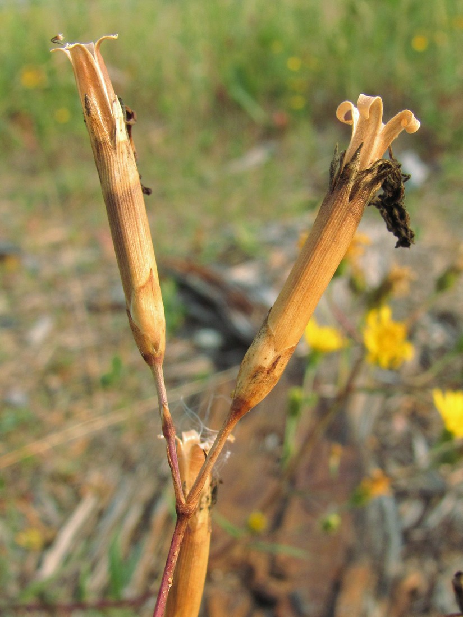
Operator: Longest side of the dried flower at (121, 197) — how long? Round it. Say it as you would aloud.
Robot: two centimetres
